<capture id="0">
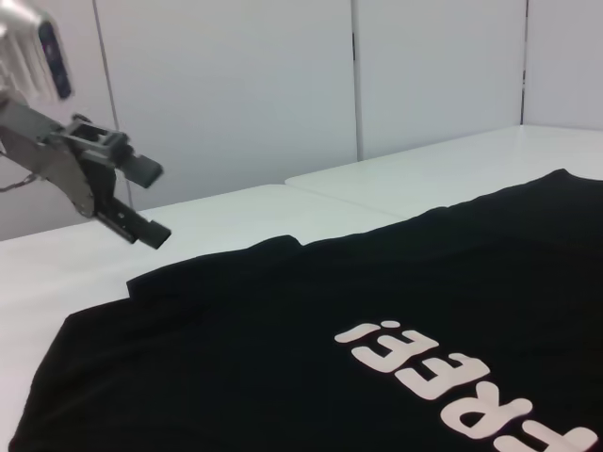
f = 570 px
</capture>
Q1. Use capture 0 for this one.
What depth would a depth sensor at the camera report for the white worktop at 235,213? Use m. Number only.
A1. 0.762

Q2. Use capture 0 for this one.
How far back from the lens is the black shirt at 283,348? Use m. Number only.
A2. 0.397

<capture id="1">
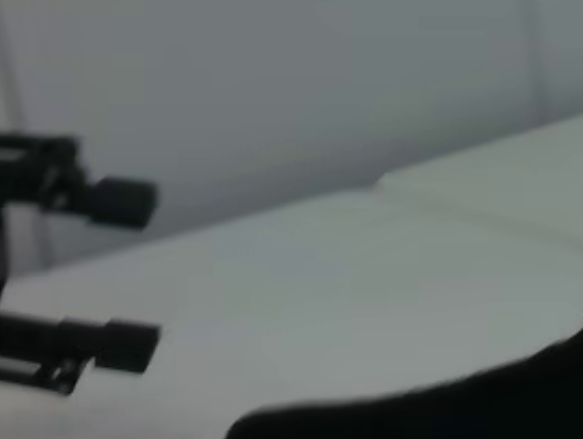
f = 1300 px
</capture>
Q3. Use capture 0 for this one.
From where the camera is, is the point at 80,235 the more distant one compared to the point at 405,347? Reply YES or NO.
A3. YES.

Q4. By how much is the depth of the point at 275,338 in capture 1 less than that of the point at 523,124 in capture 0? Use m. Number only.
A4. 0.587

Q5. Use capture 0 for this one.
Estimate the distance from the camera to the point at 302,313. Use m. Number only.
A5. 0.448

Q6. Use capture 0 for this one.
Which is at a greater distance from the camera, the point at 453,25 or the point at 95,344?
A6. point at 453,25

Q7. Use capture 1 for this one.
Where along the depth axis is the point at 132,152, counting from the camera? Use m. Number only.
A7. 0.866

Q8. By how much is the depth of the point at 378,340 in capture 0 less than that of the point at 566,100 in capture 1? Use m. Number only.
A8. 0.611

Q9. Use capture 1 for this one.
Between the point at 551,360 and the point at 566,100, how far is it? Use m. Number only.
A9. 0.504

